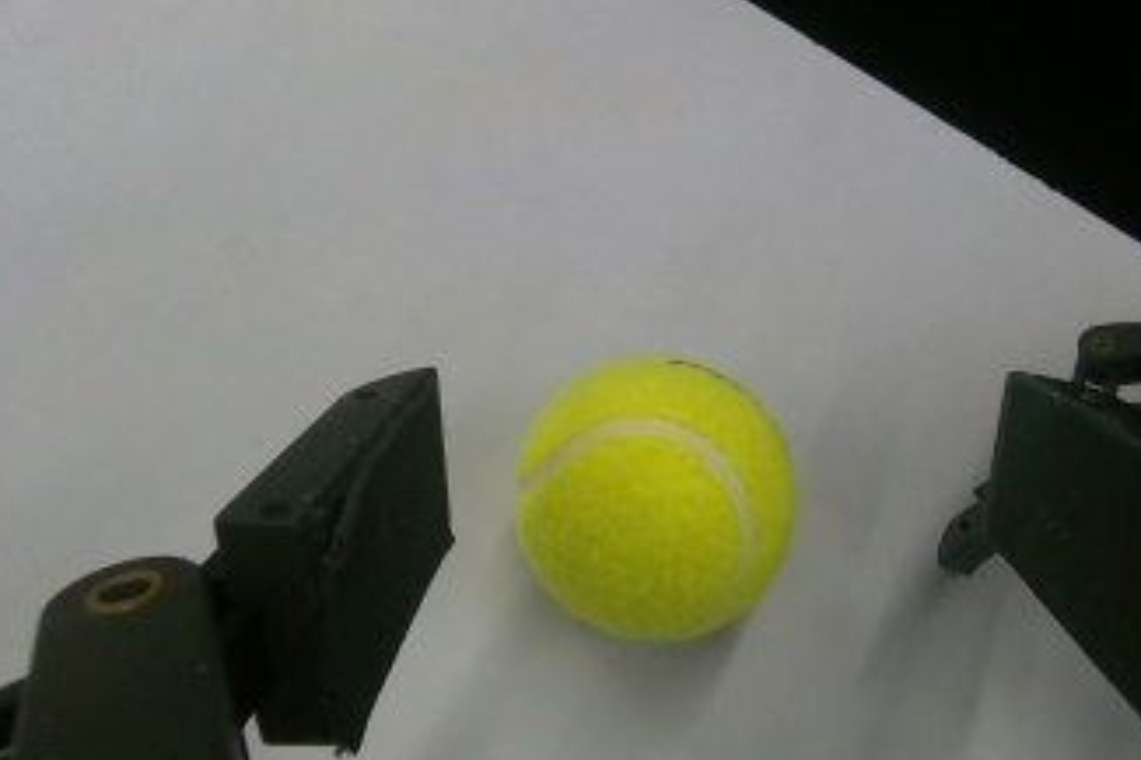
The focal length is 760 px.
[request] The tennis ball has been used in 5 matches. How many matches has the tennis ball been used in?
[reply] It has been used in 5 matches.
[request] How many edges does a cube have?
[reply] 12 edges
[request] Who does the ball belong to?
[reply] The photo can't tell me that.
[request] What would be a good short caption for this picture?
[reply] Gripper poised around a tennis ball
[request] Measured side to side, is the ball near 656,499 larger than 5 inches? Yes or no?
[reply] no
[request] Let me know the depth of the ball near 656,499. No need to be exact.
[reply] roughly 6 inches
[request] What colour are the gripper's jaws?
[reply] Very dark, almost black
